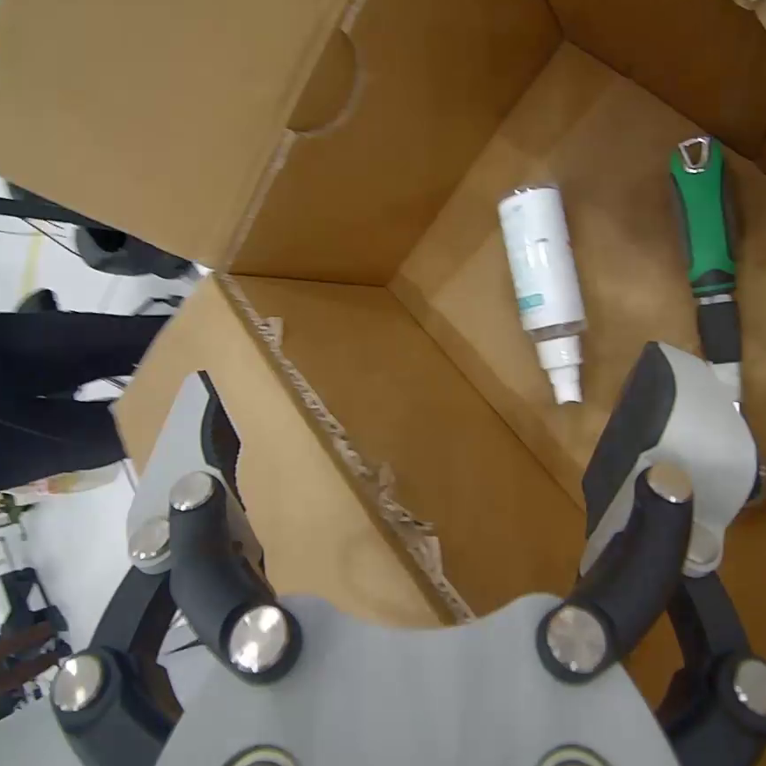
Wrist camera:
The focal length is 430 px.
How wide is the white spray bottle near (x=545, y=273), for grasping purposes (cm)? It's about 3.9cm across.
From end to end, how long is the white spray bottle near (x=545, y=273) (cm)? Roughly 13.7cm.
